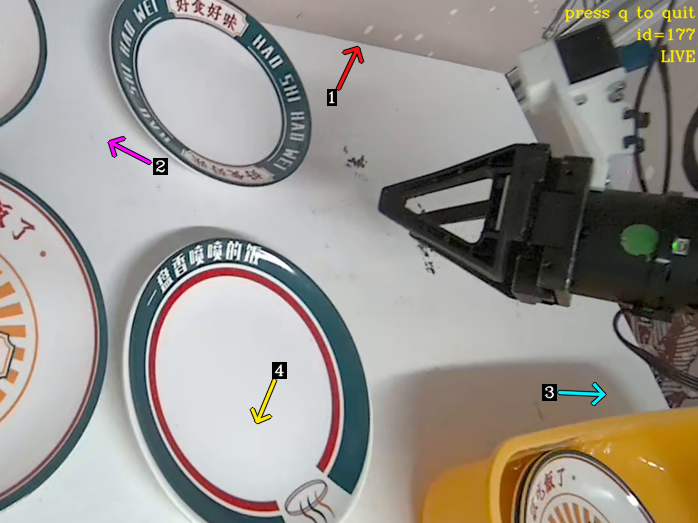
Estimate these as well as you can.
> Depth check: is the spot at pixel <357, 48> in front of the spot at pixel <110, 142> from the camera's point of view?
no
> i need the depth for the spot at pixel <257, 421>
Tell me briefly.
37.6 centimeters, roughly.
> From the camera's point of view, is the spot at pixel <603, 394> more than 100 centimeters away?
no
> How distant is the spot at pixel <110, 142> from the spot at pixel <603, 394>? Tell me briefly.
Best guess: 51.7 centimeters.
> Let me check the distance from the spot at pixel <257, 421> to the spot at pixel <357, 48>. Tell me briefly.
40.4 centimeters or so.
